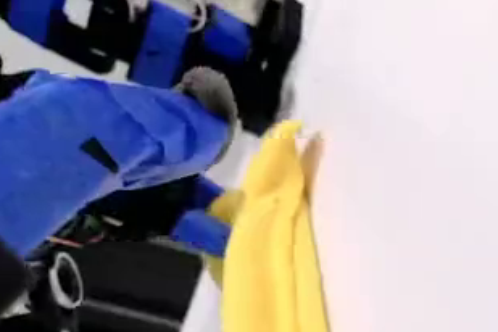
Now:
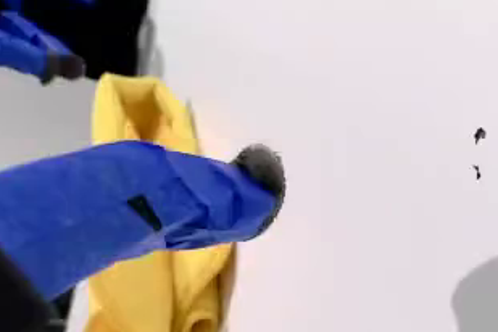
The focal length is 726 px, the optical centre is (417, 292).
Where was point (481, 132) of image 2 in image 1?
out of view
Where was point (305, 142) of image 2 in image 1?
[438, 215]
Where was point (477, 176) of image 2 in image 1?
out of view
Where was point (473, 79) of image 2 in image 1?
out of view
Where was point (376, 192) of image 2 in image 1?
out of view
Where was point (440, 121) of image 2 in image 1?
out of view
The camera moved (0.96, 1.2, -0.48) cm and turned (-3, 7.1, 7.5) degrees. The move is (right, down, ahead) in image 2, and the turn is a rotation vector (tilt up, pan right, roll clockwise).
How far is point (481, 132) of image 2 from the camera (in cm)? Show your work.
In image 1: out of view, so can't triangulate
Estimated depth ~ 15.5 cm
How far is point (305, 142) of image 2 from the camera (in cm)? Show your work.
In image 1: (438, 215)
Lens distortion: small
With the camera's turn undone = (438, 215) rotated by (3, -7.1, -7.5) degrees = (335, 180)
Disparity in y = 180 - 142 = 38 px
Pixels from centre = 180 - 292 = -112 px
Depth = (focal length * move down - pixels from centre * move ahead) / disparity = (726 * 1.2 - (-112) * (-0.48)) / 38 = (871.2 - 53.76) / 38 = 817.44 / 38 = 21.5 cm
